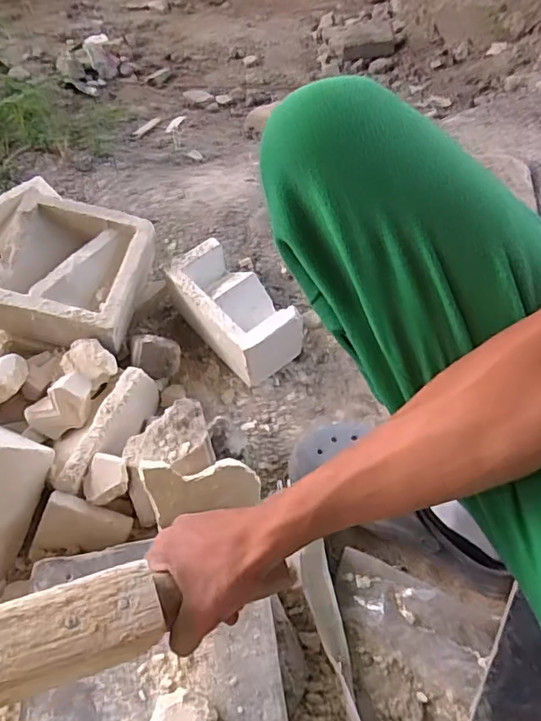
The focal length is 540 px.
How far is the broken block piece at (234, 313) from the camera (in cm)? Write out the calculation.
Edges: (181, 257), (288, 364)
True span ≈ 22.4 cm
Span in pixels = √((288 − 181)² + (364 − 257)²) = 151 px
Depth = focal length × true span ÷ span in pixels = 540 × 22.4 ÷ 151 = 80.1 cm
